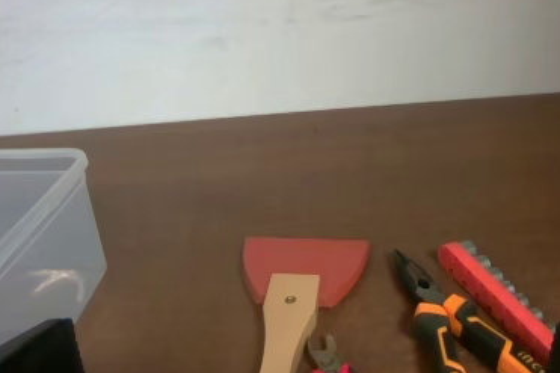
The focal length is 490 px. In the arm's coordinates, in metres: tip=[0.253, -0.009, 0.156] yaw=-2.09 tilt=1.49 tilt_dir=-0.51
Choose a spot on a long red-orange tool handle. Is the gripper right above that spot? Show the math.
Long red-orange tool handle: pixel (526, 326)
Spot straight below the gripper: below the image
Gap right in the image ≈ 0.117 m
Gap up in the image ≈ 0.137 m
Image right, in the arm's axes = (cos(yaw), sin(yaw)) = (cos(-2.09), sin(-2.09)) = (-0.496, -0.868)
Image up, in the arm's axes = (-sin(yaw), cos(yaw)) = (0.868, -0.496)
Move = gap right × image right + gap up × image up = 0.117 × (-0.496, -0.868) + 0.137 × (0.868, -0.496) = (0.061, -0.170) m
Goal = tip + move = (0.253, -0.009) + (0.061, -0.170) = (0.314, -0.179) m
Length of the move = √(0.061² + (-0.170)²) = 0.181 m
Lined up (within 0.02 m)? 0.181 ≥ 0.02, so no
